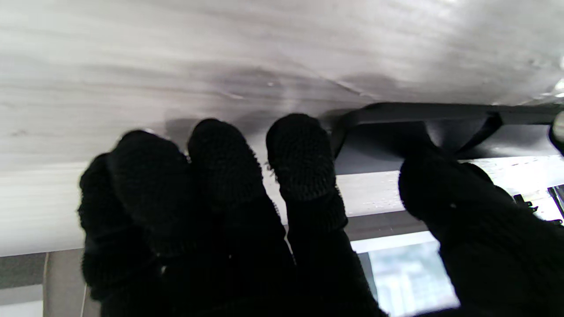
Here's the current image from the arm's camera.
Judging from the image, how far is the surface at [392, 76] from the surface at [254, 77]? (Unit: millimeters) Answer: About 41 mm.
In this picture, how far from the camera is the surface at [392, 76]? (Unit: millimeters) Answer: 72 mm.
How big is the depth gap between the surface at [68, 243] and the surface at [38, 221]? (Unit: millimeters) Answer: Roughly 107 mm.
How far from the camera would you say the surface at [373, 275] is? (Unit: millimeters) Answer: Roughly 529 mm.
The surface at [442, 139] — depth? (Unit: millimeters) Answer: Roughly 85 mm from the viewpoint.
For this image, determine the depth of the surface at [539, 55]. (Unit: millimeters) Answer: Depth: 72 mm.
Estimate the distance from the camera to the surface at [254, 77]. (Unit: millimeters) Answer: Around 63 mm.
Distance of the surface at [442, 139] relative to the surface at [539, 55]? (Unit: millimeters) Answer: Just about 35 mm.
